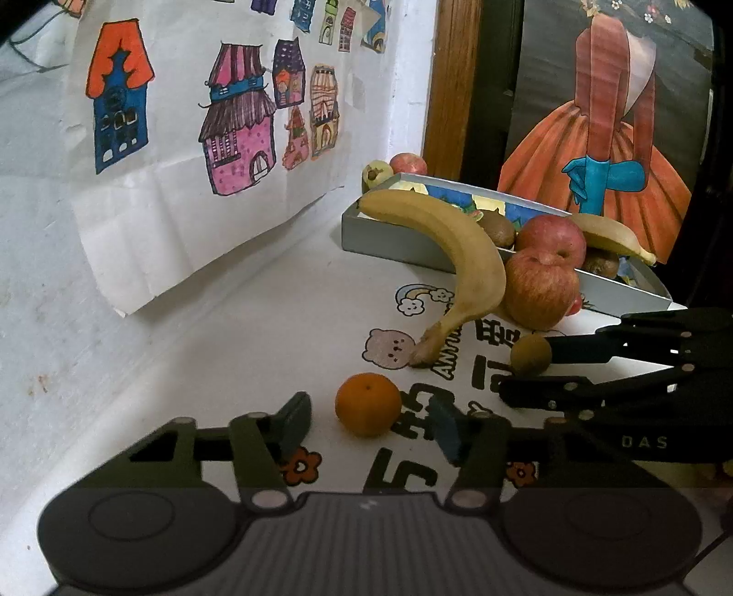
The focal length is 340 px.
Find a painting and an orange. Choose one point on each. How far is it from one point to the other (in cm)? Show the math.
Painting: pixel (605, 138), depth ≈ 60.7 cm
Orange: pixel (368, 404), depth ≈ 15.0 cm
Offset in the image plane ≈ 76.9 cm
Depth offset = 60.7 - 15.0 = 45.7 cm
Distance = sqrt(offset in the image plane^2 + depth offset^2) = sqrt(76.9^2 + 45.7^2) = 89.5 cm
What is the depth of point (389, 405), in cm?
15.3
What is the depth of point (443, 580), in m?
0.04
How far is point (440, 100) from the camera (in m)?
0.52
